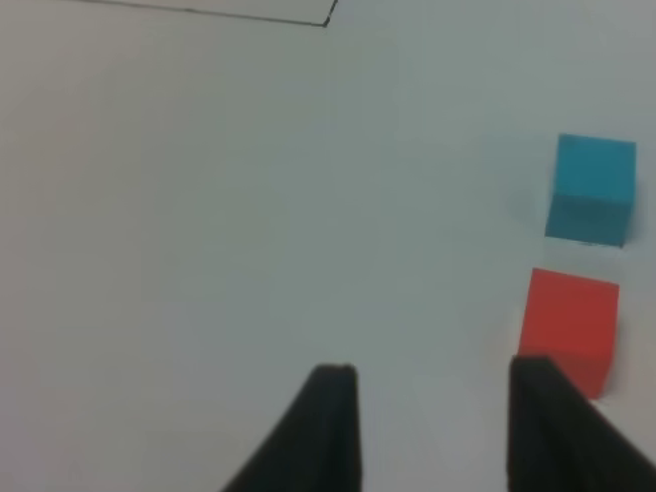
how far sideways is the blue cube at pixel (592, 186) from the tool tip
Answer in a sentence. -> In the left-right direction, the blue cube at pixel (592, 186) is displaced from the claw by 3.8 in to the right.
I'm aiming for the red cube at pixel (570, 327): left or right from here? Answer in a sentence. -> Aligning the TCP with the red cube at pixel (570, 327) requires a shift to the right.
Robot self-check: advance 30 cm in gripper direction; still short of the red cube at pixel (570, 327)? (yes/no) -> no
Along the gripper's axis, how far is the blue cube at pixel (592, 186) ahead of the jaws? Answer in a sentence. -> Only counting the approach direction, the blue cube at pixel (592, 186) is forward of the fingertip plane by 10.9 in.
